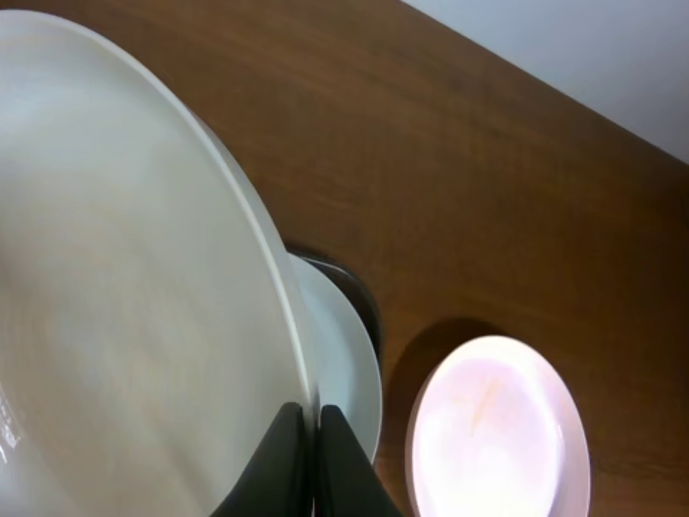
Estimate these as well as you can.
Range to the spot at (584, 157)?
57.1 cm
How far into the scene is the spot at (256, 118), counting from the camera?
34.8 cm
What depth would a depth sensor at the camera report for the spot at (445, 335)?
38.7 cm
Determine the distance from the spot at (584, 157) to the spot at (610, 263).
13.0 cm
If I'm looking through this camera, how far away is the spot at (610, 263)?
53.8 cm
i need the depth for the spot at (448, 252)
41.3 cm
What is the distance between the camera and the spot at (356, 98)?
40.7 cm
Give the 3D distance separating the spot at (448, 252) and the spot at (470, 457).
16.5 cm
